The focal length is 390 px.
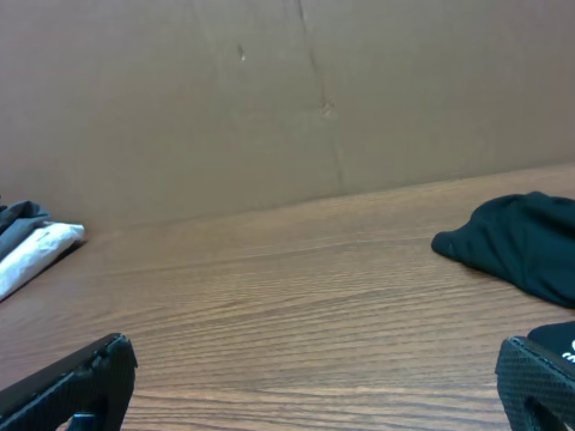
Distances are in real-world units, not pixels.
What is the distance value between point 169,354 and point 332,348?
0.559 feet

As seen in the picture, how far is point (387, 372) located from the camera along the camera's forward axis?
1.008ft

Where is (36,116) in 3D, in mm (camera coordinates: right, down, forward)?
(-432, -171, 699)

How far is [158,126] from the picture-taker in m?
0.656

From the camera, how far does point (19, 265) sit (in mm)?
648

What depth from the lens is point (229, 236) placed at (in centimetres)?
61.9

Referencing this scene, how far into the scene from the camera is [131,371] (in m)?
0.098

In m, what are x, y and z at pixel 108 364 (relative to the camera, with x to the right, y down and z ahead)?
(-0.039, 0.032, 0.087)

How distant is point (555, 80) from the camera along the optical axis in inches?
19.64

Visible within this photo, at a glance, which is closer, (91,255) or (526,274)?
(526,274)

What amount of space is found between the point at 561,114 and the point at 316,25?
0.365m

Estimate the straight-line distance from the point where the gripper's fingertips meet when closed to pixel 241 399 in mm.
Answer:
264

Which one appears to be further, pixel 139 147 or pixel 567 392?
pixel 139 147

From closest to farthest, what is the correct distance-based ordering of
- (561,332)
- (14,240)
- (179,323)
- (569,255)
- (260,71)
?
(561,332) < (569,255) < (179,323) < (260,71) < (14,240)

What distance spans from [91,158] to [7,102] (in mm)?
161

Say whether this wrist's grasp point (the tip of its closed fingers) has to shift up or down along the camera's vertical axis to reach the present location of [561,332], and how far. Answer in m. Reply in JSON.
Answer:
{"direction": "down", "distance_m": 0.052}

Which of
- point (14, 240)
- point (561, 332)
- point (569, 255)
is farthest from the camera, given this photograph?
point (14, 240)

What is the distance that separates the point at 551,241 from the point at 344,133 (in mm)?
332

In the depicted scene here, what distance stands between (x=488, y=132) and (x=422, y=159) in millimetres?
101

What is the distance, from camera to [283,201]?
2.215 ft

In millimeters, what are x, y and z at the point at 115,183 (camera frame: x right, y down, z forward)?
(-312, -58, 733)

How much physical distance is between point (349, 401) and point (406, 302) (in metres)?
0.120

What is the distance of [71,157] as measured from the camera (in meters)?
0.725

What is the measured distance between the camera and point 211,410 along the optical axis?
0.325m

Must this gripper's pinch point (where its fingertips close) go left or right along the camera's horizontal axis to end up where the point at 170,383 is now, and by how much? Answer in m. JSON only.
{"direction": "left", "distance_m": 0.113}

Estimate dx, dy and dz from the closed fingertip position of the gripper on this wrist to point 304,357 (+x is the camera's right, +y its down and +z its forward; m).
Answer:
(0.010, 0.093, 0.253)

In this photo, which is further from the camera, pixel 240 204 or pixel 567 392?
pixel 240 204
